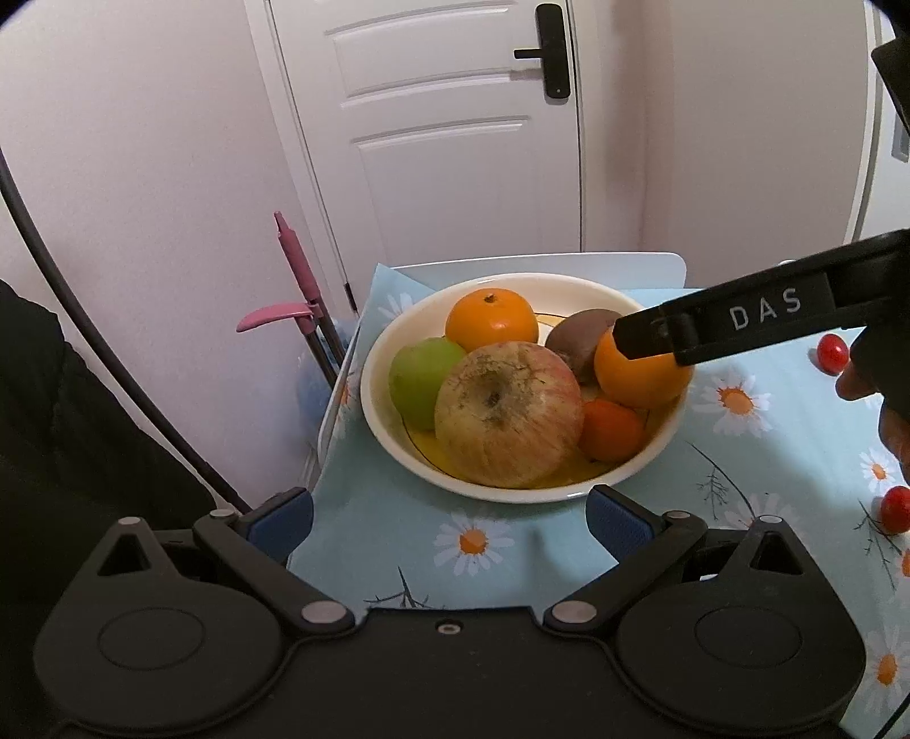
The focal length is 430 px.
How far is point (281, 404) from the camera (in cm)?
105.8
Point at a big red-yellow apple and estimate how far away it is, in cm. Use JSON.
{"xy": [509, 415], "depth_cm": 18.2}
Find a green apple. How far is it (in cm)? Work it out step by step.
Position in the image: (424, 381)
Opposite edges: (402, 419), (437, 337)
Apparent span = √((437 − 402)² + (419 − 337)²) = 89 px
Actual span ≈ 5.2 cm
Depth = focal length × actual span ÷ apparent span = 430 × 5.2 ÷ 89 = 25.1 cm
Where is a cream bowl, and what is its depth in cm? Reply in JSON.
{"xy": [569, 285], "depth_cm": 31.4}
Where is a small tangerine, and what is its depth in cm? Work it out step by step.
Position in the image: (612, 430)
Opposite edges: (610, 463), (617, 404)
Apparent span = √((617 − 610)² + (463 − 404)²) = 59 px
Actual span ≈ 3.1 cm
Depth = focal length × actual span ÷ apparent span = 430 × 3.1 ÷ 59 = 22.6 cm
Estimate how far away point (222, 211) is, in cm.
78.8
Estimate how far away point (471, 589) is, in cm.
19.6
